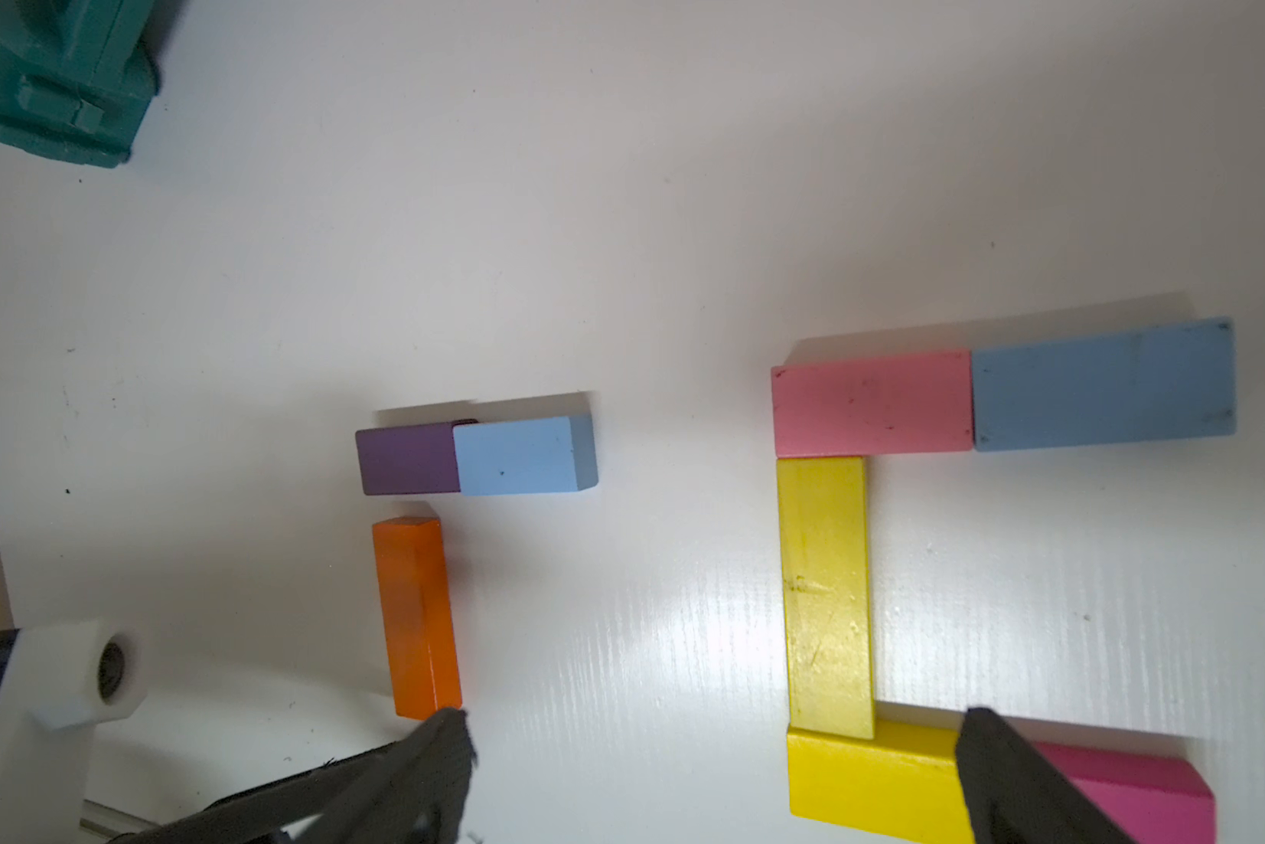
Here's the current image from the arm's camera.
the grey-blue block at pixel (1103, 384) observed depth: 5.5 inches.
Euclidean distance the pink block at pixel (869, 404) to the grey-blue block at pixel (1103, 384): 2.4 inches.
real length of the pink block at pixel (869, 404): 2.3 inches.
